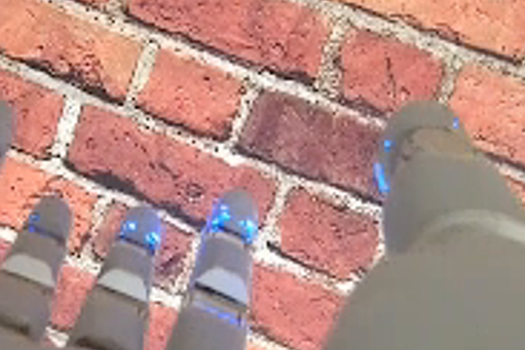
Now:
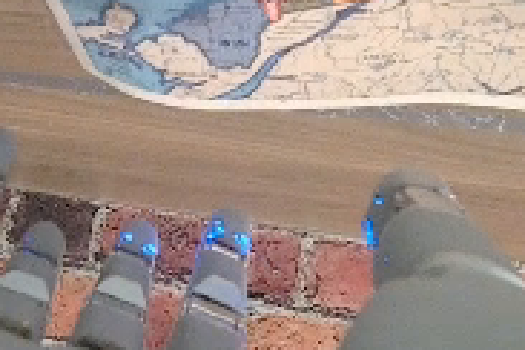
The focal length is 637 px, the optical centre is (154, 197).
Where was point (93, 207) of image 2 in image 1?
out of view
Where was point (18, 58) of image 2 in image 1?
out of view
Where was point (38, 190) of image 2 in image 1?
out of view
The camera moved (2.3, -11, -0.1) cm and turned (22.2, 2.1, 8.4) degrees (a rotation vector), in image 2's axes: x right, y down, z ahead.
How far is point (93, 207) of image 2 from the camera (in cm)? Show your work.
Same point in image 1: out of view, so can't triangulate
Depth by eye ≈ 64.0 cm
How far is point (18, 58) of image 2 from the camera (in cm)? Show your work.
Same point in image 1: out of view, so can't triangulate
Depth by eye ≈ 36.6 cm
